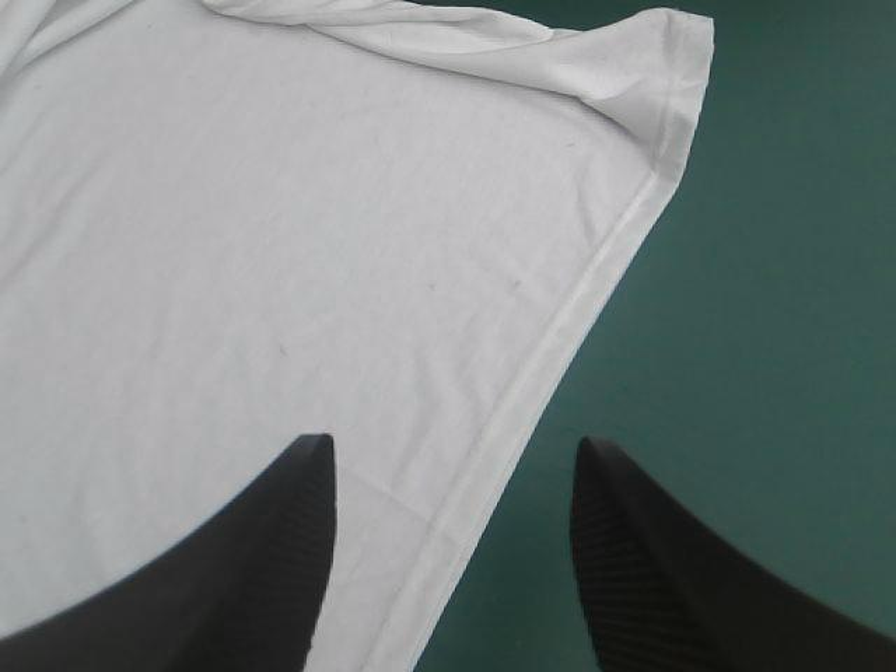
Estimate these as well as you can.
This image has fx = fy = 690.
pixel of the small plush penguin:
Not in this picture.
pixel of the hem:
560,350
